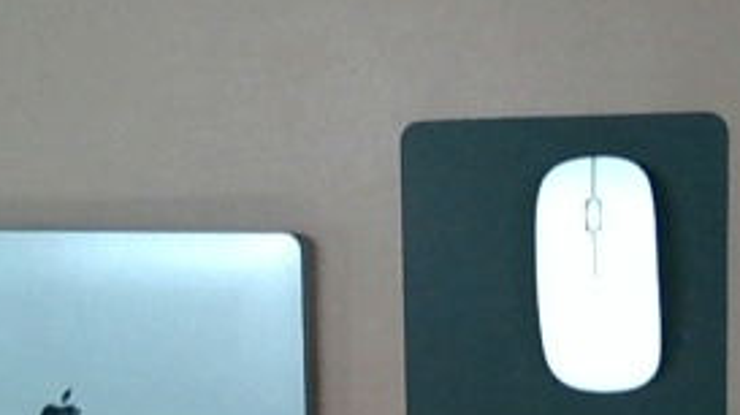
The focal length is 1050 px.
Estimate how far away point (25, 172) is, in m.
0.602
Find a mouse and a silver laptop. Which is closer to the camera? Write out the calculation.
Mouse: at (597, 226), depth ≈ 49.6 cm
Silver laptop: at (79, 408), depth ≈ 59.6 cm
Compare the depths: 49.6 < 59.6
Closer: mouse
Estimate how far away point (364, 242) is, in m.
0.553
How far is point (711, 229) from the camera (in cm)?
50.5
